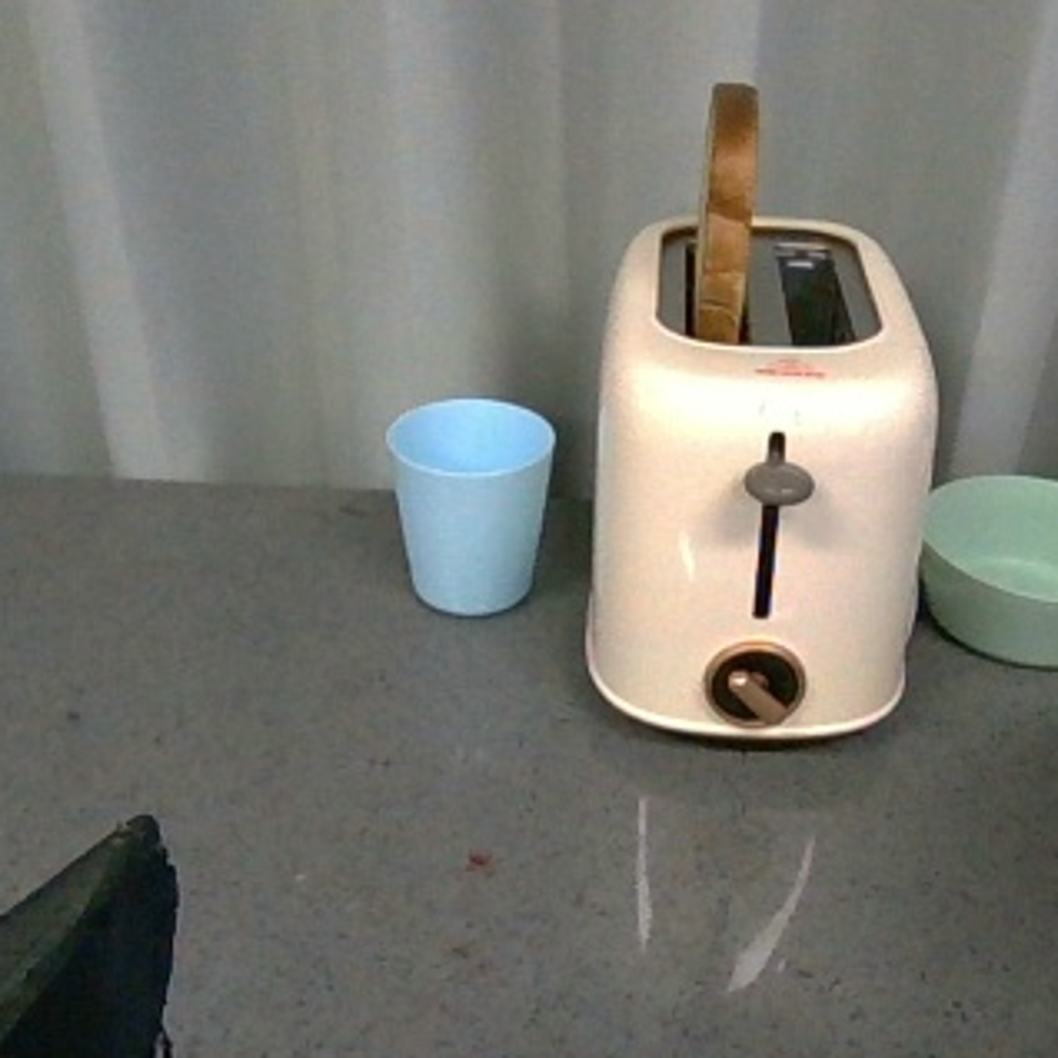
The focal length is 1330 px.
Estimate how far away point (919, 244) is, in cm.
68.0
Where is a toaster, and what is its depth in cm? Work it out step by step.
Position in the image: (766, 460)
Endpoints: (597, 463), (925, 490)
Size in pixels = √((925 - 597)² + (490 - 463)²) = 329 px
Real size ≈ 12.5 cm
Distance from the camera = focal length · real size / size in pixels = 1330 · 12.5 / 329 = 50.5 cm
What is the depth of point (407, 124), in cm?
63.1
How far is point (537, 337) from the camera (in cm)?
72.3
